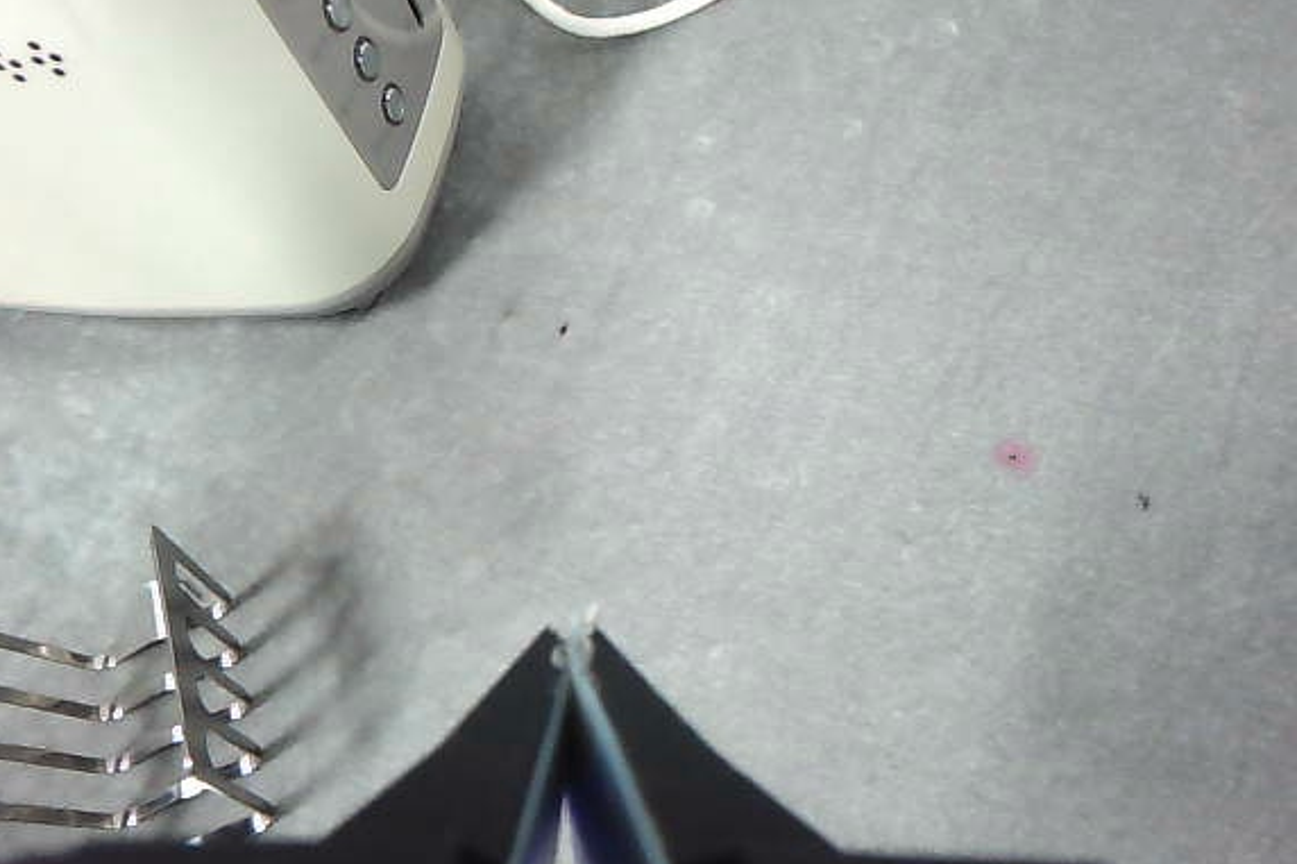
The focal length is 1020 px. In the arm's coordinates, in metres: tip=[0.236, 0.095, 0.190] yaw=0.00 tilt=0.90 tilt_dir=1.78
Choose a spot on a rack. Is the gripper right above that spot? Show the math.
Rack: pixel (94, 715)
Going straight down, the gripper lands at: (745, 851)
Gap right in the picture: about -0.227 m
Gap up in the picture: about 0.050 m
Picture right, in the arm's axes = (cos(yaw), sin(yaw)) = (cos(0.00), sin(0.00)) = (1.000, 0.000)
Picture up, in the arm's axes = (-sin(yaw), cos(yaw)) = (0.000, 1.000)
Move = gap right * picture right + gap up * picture up = -0.227 * (1.000, 0.000) + 0.050 * (0.000, 1.000) = (-0.227, 0.050) m
Goal = tip + move = (0.236, 0.095) + (-0.227, 0.050) = (0.009, 0.145) m
Length of the move = sqrt((-0.227)^2 + 0.050^2) = 0.232 m
Lined up (within 0.02 m)? 0.232 >= 0.02, so no
